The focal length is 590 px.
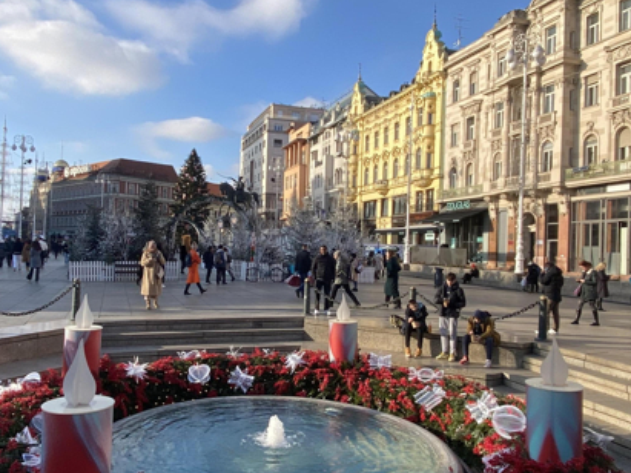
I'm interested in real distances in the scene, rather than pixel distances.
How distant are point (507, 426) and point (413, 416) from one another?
5.31 ft

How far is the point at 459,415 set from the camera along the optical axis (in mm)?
6313

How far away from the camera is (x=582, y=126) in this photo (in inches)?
1340

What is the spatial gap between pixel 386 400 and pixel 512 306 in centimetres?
1269

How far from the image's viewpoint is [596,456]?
4.71m

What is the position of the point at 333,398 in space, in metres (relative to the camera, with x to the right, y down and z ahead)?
(0.23, 2.11, 7.66)

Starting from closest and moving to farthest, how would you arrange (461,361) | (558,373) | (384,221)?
(558,373) < (461,361) < (384,221)

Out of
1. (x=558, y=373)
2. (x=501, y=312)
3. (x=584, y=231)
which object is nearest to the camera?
(x=558, y=373)

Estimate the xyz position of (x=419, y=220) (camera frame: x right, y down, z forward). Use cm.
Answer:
(861, -132, 4936)

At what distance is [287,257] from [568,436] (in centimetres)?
2456

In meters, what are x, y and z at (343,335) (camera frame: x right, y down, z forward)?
(0.36, 1.32, 7.85)

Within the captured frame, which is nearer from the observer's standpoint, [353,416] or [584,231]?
[353,416]

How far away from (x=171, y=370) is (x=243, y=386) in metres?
0.95

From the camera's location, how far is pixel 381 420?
6.73 metres

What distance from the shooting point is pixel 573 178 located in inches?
1331

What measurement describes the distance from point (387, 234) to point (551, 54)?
23882 millimetres

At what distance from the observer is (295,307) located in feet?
50.7

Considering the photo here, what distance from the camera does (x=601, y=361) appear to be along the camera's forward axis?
9.17 m

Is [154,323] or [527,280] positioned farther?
[527,280]

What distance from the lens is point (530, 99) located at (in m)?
37.1

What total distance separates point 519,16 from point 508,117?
6.40 meters

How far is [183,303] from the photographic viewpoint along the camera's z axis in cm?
1604

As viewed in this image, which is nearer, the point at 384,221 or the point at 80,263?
the point at 80,263
